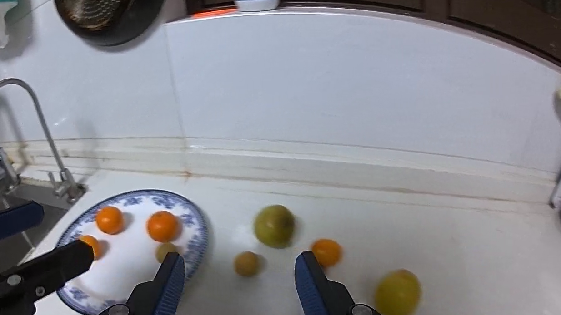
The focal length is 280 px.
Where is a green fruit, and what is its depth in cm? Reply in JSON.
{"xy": [274, 226], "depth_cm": 30.0}
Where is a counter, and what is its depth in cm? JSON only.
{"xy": [440, 216], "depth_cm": 32.3}
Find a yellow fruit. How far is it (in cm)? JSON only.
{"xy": [398, 293], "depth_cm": 20.8}
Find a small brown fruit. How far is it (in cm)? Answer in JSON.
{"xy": [246, 263], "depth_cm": 28.2}
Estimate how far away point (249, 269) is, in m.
0.281
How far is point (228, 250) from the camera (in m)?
0.326
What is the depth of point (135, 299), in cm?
8.3
